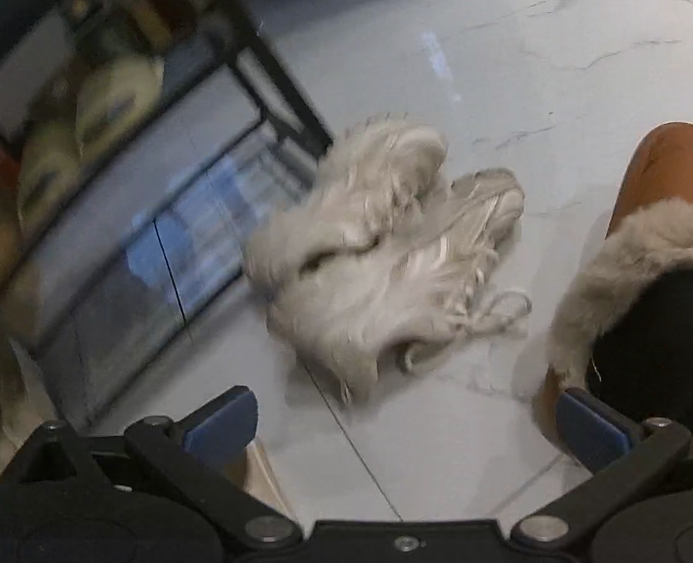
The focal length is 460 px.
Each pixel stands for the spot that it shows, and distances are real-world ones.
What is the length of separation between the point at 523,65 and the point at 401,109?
18.9cm

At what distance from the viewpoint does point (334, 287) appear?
378 millimetres

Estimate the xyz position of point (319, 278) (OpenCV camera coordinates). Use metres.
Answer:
(-0.022, -0.002, 0.379)

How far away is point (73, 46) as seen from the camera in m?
2.30

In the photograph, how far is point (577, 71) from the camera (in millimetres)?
517

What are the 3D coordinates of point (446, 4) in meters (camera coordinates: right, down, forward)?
(0.185, -0.559, 0.811)

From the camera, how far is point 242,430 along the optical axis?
0.12 metres

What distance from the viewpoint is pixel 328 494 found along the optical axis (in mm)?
376

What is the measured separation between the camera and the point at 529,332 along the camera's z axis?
1.203 ft

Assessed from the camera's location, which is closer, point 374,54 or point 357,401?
point 357,401

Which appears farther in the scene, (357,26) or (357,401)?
(357,26)

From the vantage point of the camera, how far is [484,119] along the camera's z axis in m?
0.55

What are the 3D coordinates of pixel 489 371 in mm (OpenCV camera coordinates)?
(115, 74, 367)

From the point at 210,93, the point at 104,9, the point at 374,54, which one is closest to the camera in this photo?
the point at 374,54

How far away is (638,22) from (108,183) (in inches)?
52.02

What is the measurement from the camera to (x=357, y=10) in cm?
102.1

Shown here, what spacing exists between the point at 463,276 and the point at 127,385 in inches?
16.85

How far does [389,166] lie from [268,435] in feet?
0.95

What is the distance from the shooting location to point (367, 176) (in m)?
0.46

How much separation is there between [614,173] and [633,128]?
0.249ft

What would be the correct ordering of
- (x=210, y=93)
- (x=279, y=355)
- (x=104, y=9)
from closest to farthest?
(x=279, y=355) → (x=210, y=93) → (x=104, y=9)

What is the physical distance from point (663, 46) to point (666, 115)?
6.41 inches
